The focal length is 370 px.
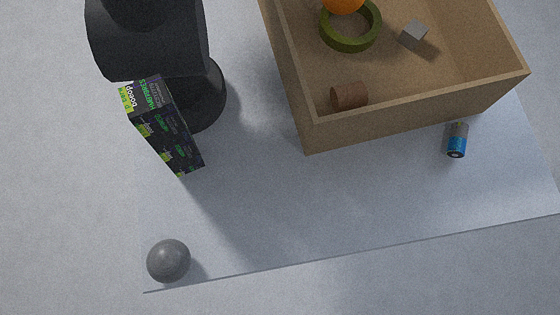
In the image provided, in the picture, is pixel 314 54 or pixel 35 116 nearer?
pixel 314 54

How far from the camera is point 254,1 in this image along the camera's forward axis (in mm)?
665

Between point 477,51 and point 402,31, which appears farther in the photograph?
point 402,31

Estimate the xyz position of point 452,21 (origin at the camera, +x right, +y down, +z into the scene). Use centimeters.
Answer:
(28.2, -22.3, 61.3)

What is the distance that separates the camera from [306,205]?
548 mm

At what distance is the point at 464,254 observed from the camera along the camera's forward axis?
4.790ft

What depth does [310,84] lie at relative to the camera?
61.0cm

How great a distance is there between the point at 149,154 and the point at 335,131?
0.281m

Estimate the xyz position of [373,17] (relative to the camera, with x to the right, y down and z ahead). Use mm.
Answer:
(157, -235, 628)

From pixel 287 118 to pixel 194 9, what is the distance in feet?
0.787

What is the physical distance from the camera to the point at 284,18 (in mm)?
509

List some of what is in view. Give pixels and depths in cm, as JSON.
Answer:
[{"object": "cube", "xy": [412, 34], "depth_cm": 60.9}, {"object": "cylinder", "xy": [349, 95], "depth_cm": 56.2}, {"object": "box", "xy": [161, 124], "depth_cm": 39.6}]

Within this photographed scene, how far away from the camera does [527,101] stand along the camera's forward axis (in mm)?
1688

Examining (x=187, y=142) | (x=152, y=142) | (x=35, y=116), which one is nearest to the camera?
(x=152, y=142)

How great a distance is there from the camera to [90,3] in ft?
1.302

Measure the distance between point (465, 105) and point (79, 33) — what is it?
5.785 ft

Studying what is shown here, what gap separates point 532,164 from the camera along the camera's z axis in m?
0.579

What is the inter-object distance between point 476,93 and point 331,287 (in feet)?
3.500
